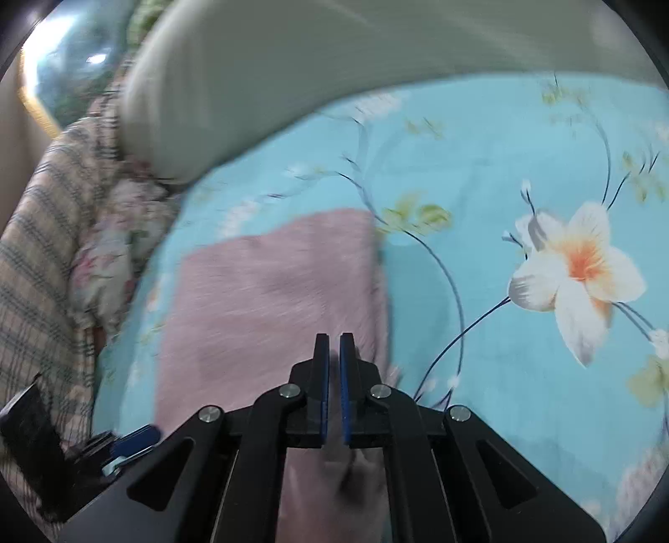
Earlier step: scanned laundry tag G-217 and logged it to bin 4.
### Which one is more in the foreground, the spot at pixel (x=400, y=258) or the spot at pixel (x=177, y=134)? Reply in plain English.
The spot at pixel (x=400, y=258) sits closer.

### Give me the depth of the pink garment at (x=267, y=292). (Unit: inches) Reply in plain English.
It's roughly 6.6 inches from the lens.

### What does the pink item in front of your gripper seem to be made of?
Soft fabric

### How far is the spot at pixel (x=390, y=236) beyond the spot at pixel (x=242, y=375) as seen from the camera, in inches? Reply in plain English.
1.8 inches behind.

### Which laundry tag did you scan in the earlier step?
The scanned laundry tag was G-217.

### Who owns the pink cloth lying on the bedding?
Can't tell from the photo

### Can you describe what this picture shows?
A black two-fingered gripper is held over a folded pink cloth lying on blue floral bedding, with a pale green cushion-like surface behind it and plaid fabric to the left.

